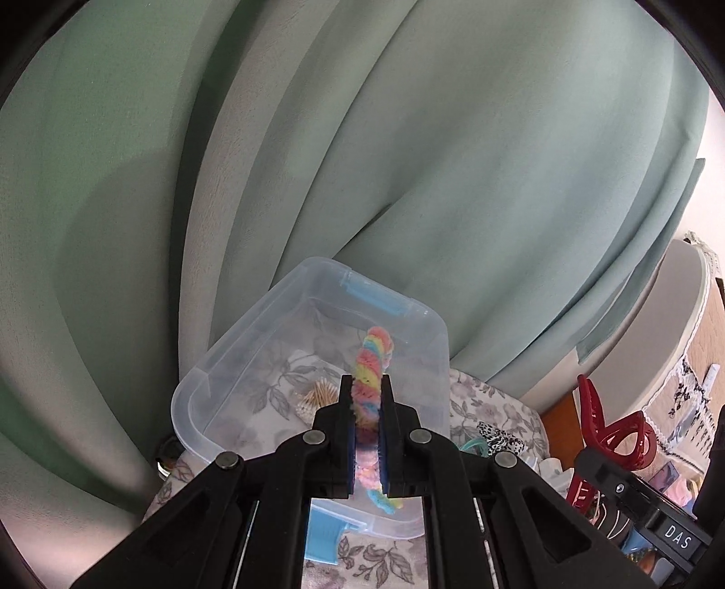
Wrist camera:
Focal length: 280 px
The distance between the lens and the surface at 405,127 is 300 millimetres.
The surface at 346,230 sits 400 millimetres from the camera.
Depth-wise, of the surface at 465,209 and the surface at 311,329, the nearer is the surface at 465,209.
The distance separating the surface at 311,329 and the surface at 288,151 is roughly 313 millimetres.
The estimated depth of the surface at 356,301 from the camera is 397 millimetres.
